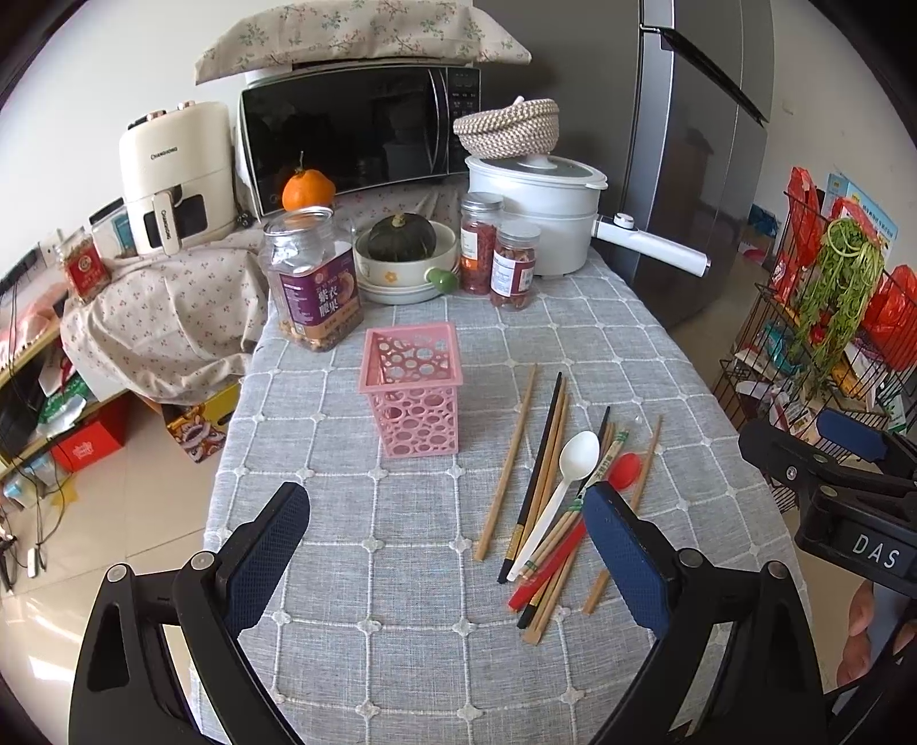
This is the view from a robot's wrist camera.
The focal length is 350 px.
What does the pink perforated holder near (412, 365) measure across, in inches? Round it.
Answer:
3 in.
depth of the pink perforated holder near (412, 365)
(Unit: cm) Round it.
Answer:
33 cm.
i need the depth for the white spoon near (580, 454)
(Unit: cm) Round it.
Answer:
31 cm.
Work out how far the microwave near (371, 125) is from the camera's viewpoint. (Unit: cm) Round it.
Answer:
49 cm.
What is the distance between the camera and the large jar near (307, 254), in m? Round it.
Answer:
0.35 m.
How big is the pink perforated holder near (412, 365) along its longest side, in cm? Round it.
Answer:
12 cm.
